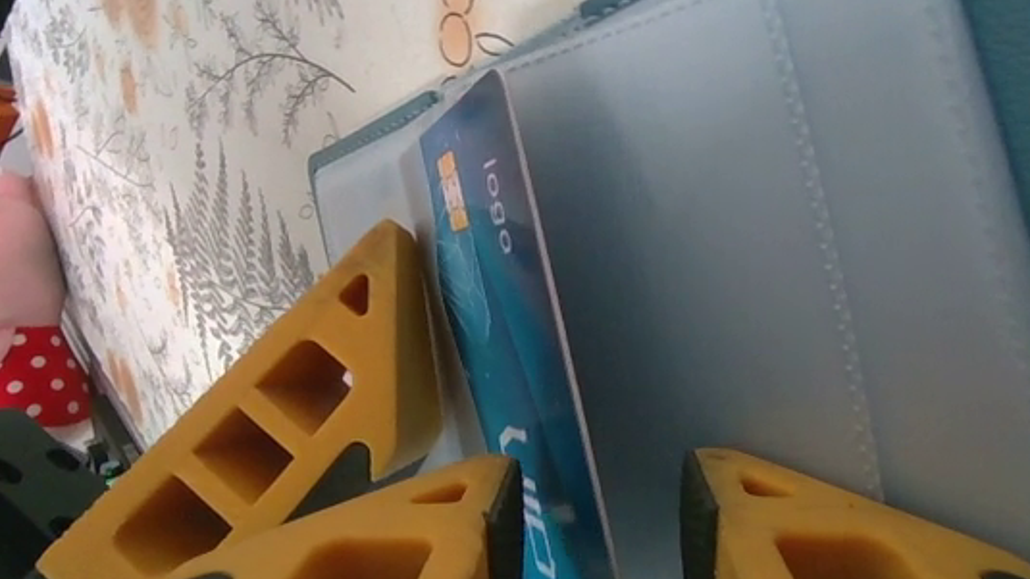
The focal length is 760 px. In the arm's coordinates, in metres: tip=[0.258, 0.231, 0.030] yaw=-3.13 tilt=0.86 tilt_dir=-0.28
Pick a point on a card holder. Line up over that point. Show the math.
Card holder: at (982, 141)
Spot straight below the gripper: (603, 490)
Offset right in the image ≈ 0.036 m
Offset up in the image ≈ 0.046 m
Image right, in the arm's axes = (cos(yaw), sin(yaw)) = (cos(-3.13), sin(-3.13)) = (-1.000, -0.012)
Image up, in the arm's axes = (-sin(yaw), cos(yaw)) = (0.012, -1.000)
Move = offset right · image right + offset up · image up = 0.036 · (-1.000, -0.012) + 0.046 · (0.012, -1.000) = (-0.035, -0.046) m
Target = tip + move = (0.258, 0.231) + (-0.035, -0.046) = (0.223, 0.185) m
Distance to move = √((-0.035)² + (-0.046)²) = 0.058 m
Lined up before the move (within 0.02 m)? 0.058 ≥ 0.02, so no
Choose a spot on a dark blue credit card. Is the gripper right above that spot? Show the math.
Dark blue credit card: at (499, 333)
Spot straight below the gripper: (603, 490)
Offset right in the image ≈ -0.015 m
Offset up in the image ≈ 0.017 m
Image right, in the arm's axes = (cos(yaw), sin(yaw)) = (cos(-3.13), sin(-3.13)) = (-1.000, -0.012)
Image up, in the arm's axes = (-sin(yaw), cos(yaw)) = (0.012, -1.000)
Move = offset right · image right + offset up · image up = -0.015 · (-1.000, -0.012) + 0.017 · (0.012, -1.000) = (0.015, -0.017) m
Target = tip + move = (0.258, 0.231) + (0.015, -0.017) = (0.273, 0.214) m
Distance to move = √(0.015² + (-0.017)²) = 0.023 m
Lined up (within 0.02 m)? 0.023 ≥ 0.02, so no
